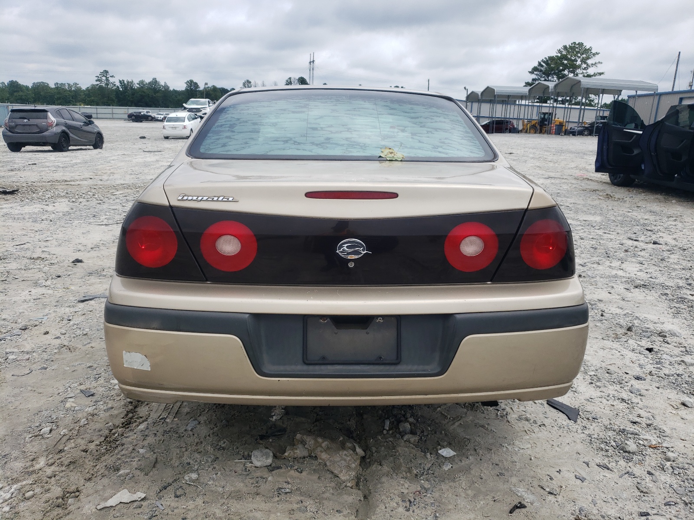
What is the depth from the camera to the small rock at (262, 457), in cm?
182.0
